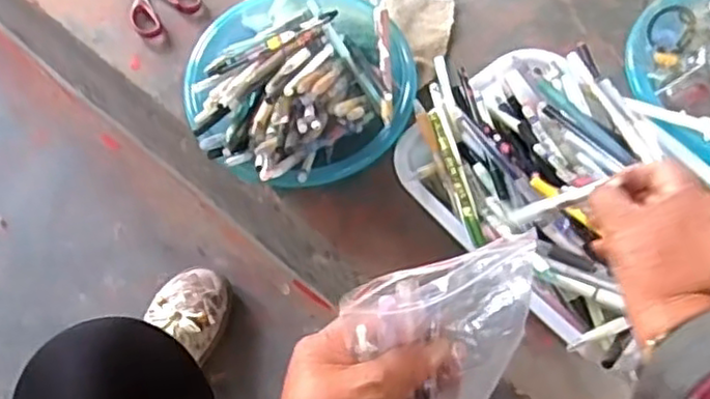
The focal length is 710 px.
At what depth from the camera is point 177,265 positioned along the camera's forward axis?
88.1cm

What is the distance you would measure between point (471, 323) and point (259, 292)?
0.498 metres

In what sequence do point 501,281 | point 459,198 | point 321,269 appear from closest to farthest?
1. point 501,281
2. point 459,198
3. point 321,269

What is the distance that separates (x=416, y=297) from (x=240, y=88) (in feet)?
1.197

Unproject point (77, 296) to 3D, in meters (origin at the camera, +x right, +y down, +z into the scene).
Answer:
(-0.348, 0.122, 0.847)

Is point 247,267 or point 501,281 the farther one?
point 247,267

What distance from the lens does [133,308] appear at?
84.8 cm

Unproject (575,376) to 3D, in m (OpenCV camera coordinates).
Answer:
(0.197, 0.160, 0.657)

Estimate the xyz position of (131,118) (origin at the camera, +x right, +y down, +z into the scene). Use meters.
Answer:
(-0.289, -0.105, 0.890)

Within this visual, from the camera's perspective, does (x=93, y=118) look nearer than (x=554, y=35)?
No

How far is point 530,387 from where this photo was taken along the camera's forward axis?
0.655 m

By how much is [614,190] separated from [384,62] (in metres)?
0.287

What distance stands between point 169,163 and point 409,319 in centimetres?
57.9

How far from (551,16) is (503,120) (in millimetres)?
241

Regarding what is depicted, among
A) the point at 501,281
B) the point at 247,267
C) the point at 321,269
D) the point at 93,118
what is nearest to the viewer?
the point at 501,281

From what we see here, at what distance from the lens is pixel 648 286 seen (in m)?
0.435

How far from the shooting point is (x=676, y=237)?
444mm

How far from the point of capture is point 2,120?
96.4 centimetres

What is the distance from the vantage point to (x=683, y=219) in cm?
44.8

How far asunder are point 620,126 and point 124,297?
1.918 ft

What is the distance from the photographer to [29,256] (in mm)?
866

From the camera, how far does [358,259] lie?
71.2 centimetres

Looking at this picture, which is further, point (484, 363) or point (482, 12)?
point (482, 12)
